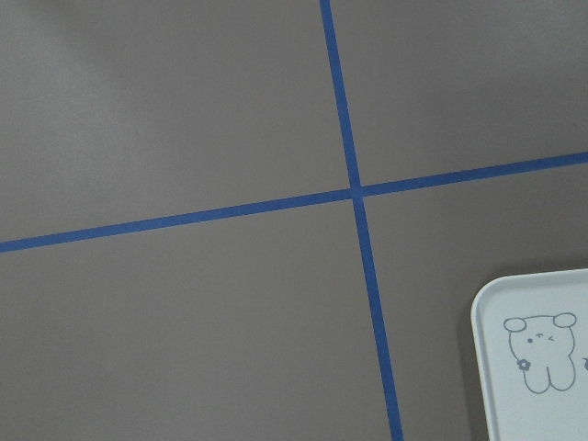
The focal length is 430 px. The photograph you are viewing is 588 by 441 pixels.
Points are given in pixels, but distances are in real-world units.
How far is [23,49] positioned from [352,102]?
0.352m

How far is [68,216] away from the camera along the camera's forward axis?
1.377 ft

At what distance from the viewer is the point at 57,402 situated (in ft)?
1.295

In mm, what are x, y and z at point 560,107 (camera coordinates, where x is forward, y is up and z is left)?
(391, 107, -245)

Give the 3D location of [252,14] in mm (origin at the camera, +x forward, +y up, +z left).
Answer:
(432, 211, 43)

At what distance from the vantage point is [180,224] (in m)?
0.408

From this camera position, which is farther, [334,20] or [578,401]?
[334,20]

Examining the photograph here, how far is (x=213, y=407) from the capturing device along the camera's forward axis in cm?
38.1

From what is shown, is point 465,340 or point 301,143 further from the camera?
point 301,143

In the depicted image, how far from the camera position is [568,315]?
363 mm

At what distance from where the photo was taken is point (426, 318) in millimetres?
375

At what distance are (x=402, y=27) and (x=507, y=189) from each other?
0.185m

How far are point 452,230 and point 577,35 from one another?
222mm

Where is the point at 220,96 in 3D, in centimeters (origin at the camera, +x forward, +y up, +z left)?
(42.3, 12.6, 7.4)

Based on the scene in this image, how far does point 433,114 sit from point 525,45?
0.111m

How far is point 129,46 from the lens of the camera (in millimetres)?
440

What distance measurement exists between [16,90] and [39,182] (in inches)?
4.14

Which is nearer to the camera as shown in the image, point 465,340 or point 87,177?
point 465,340

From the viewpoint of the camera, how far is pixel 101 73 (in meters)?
0.438

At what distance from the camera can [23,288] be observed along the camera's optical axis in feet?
1.357

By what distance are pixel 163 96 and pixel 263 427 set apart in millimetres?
328
